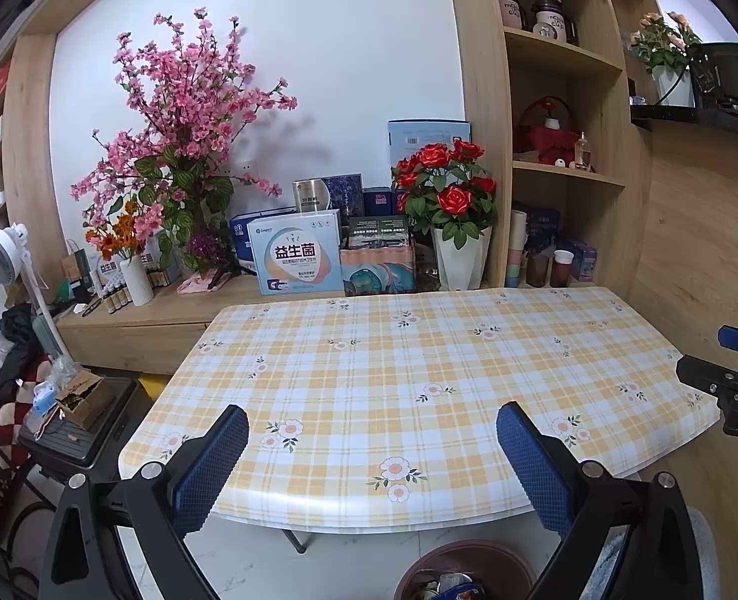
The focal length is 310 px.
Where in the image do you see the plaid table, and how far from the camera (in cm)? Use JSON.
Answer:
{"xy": [423, 365], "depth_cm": 55.4}

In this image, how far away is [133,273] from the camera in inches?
36.93

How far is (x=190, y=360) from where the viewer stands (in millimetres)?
608

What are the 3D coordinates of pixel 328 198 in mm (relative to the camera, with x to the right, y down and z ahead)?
(-126, -317, 921)

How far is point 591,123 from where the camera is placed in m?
0.715

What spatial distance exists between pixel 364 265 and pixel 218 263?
2.018ft

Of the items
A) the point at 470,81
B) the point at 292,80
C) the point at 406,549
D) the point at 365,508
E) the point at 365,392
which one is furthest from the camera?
the point at 292,80

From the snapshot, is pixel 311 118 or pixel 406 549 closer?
pixel 406 549

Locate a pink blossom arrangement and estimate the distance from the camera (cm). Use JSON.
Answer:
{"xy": [182, 134], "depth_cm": 75.8}

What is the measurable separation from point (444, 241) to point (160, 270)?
113.6 cm

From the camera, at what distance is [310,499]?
32.7cm

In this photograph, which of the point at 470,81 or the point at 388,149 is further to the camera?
the point at 388,149

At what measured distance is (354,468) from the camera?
37.0 centimetres

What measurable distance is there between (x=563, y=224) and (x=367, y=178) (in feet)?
2.563

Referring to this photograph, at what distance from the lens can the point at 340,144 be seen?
997 mm

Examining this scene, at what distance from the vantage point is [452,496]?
1.043ft

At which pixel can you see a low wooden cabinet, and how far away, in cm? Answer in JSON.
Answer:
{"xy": [172, 315], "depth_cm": 90.6}

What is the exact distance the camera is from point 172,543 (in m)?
0.040

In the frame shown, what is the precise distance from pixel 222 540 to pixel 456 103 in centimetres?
158.8

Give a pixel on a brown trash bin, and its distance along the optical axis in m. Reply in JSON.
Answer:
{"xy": [465, 561], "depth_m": 0.468}

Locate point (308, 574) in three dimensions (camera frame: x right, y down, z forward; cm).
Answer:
(-15.7, 69.8, 54.8)

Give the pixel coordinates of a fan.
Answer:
[1,254]
